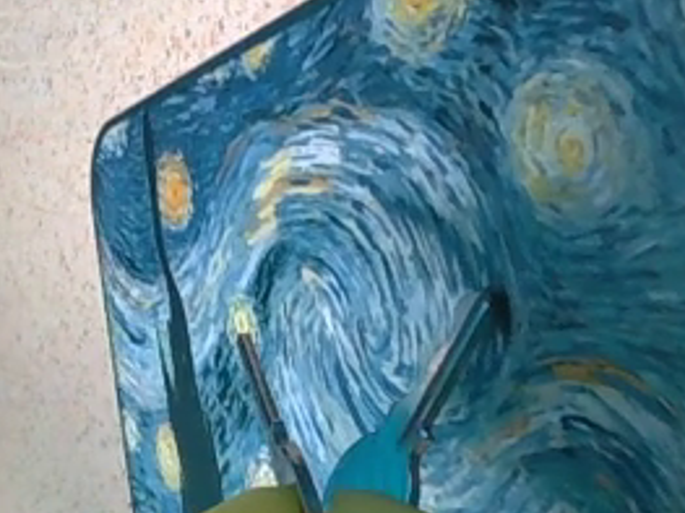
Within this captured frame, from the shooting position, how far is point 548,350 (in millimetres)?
105

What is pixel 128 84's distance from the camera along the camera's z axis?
1.199 feet

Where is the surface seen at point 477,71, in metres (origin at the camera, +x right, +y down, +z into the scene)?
(0.014, -0.020, 0.108)

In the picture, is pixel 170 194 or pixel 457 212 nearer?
pixel 457 212

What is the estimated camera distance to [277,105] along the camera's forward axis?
0.433 ft

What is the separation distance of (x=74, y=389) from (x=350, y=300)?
0.35 metres

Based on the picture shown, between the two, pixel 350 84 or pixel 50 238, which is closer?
pixel 350 84

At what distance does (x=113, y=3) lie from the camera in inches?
14.56

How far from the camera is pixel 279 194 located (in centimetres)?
13.4

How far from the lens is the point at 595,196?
9.8 centimetres

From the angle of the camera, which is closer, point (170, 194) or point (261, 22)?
point (170, 194)

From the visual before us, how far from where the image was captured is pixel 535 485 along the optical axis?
0.353 ft

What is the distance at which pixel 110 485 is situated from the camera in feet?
1.39

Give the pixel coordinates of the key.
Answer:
(386, 443)

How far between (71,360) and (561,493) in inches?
14.79

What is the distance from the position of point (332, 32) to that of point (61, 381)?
379mm

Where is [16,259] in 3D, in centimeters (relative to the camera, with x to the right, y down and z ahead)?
(-16.4, 0.1, 51.0)

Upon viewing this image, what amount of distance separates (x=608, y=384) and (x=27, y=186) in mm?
427
